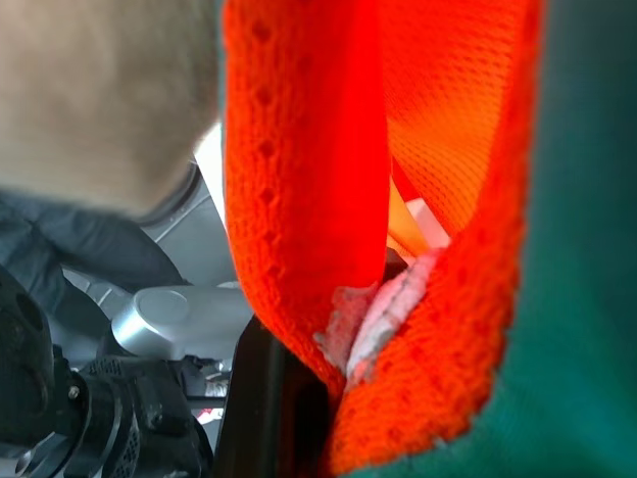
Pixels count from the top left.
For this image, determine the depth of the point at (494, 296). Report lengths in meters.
Approximately 0.049m.
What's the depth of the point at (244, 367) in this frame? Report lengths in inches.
Approximately 2.4in.
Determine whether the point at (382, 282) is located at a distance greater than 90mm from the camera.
No.
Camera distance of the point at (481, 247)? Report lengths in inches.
Approximately 2.0in.
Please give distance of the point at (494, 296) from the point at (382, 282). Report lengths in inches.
Approximately 0.7in.
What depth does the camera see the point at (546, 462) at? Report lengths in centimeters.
Approximately 4.9cm.
